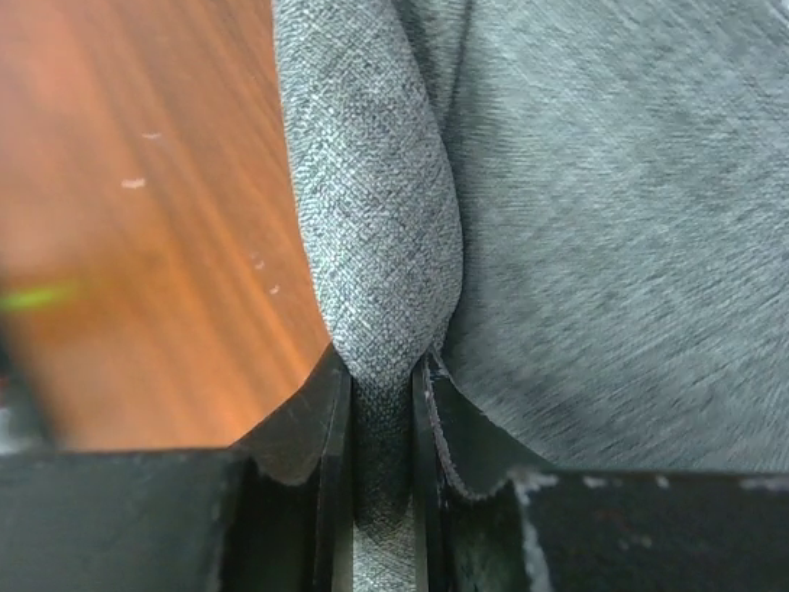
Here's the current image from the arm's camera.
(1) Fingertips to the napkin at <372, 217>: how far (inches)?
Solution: approx. 1.9 in
